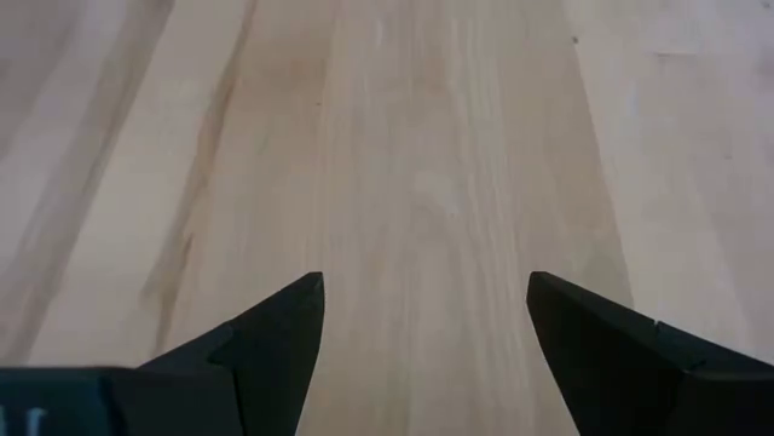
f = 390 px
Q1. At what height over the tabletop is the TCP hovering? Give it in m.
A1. around 0.044 m

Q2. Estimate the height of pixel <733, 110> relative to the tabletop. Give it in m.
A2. around 0.000 m

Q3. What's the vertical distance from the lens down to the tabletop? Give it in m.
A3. around 0.150 m

